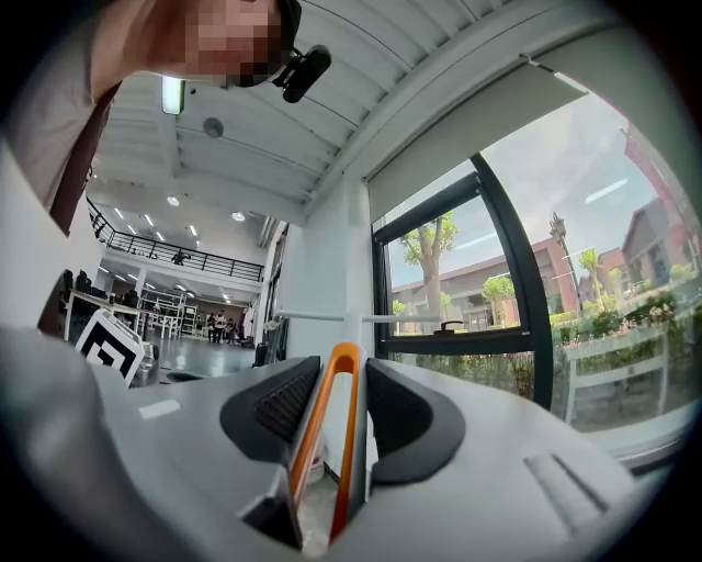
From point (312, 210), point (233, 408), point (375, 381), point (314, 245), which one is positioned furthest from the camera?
point (312, 210)

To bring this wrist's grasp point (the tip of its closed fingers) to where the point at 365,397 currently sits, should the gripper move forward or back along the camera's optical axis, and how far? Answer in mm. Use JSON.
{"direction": "back", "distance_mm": 25}

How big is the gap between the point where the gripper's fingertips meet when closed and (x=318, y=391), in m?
0.027

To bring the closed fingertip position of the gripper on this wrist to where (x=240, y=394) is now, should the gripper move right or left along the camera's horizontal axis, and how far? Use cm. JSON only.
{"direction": "left", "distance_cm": 3.5}

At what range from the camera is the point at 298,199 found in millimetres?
2329

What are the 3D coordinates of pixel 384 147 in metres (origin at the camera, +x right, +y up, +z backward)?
(0.345, 1.187, -1.283)

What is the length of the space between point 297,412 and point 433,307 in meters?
1.064

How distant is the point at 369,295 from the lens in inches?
48.53

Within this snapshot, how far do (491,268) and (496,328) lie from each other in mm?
311

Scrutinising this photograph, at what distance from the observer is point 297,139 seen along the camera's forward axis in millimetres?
1469

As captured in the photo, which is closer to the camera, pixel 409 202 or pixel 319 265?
pixel 409 202

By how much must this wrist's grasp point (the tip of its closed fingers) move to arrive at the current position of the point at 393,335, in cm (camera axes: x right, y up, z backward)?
(33.4, -36.6, -100.6)

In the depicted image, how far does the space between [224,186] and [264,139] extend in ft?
3.168

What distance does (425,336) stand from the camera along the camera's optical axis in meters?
0.889

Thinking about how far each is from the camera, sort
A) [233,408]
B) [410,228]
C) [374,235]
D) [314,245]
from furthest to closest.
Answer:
[314,245]
[374,235]
[410,228]
[233,408]

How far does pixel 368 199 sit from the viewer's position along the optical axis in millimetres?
1565

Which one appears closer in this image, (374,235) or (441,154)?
(441,154)

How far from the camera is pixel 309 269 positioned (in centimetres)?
183.3

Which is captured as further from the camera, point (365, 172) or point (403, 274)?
point (365, 172)

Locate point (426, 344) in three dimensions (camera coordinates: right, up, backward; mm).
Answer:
(453, -390, -858)

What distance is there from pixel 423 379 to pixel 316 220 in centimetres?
219.5

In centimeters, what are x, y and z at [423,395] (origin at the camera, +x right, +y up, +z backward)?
(3.1, -4.9, -5.5)

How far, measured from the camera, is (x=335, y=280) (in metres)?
1.299

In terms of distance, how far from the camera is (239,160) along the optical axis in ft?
5.305

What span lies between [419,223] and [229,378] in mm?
1230

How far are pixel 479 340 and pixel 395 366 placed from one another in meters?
0.837

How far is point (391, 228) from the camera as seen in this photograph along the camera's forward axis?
1.255 meters
